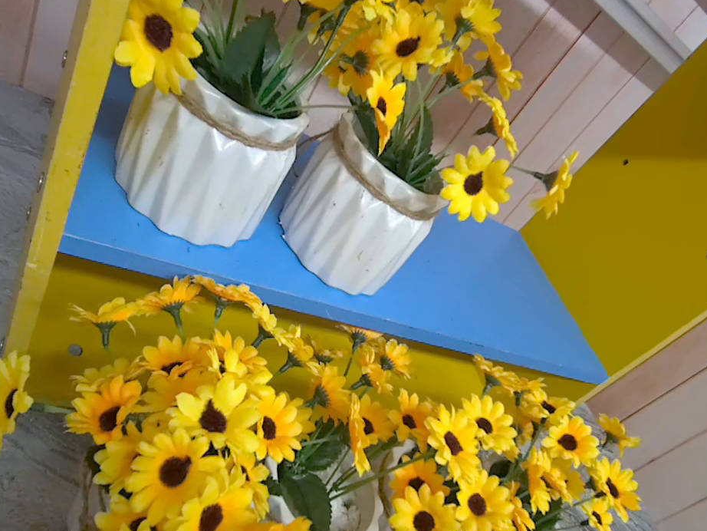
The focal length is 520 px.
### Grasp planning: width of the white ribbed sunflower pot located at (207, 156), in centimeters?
About 8.6cm

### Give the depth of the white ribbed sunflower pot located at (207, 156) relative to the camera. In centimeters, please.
About 25.7cm

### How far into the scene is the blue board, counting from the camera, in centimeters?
About 43.8cm

